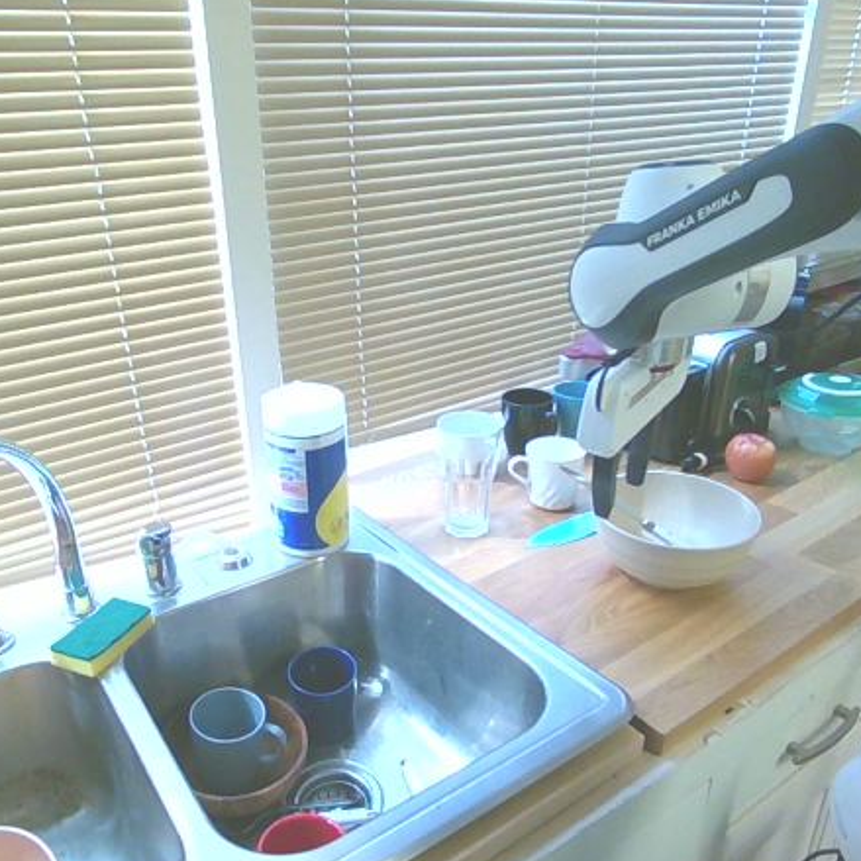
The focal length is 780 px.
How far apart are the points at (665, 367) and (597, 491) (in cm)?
14.1
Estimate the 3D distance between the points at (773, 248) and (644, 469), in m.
0.41
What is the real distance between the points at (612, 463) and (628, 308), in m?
0.23
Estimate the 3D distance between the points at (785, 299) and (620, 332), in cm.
13.7
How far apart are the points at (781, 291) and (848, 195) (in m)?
0.19
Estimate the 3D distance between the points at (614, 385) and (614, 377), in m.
0.01
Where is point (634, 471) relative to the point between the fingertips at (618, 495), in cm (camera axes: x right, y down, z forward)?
2.5, -2.5, 2.1
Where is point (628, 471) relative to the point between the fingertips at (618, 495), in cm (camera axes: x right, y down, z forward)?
2.0, -2.5, 2.6
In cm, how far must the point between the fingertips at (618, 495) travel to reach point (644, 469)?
4.4
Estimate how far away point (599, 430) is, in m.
0.71
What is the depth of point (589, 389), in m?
0.71
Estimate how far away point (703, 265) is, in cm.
51.5
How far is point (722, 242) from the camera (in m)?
0.50
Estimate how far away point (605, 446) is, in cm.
71.7
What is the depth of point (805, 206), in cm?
44.6
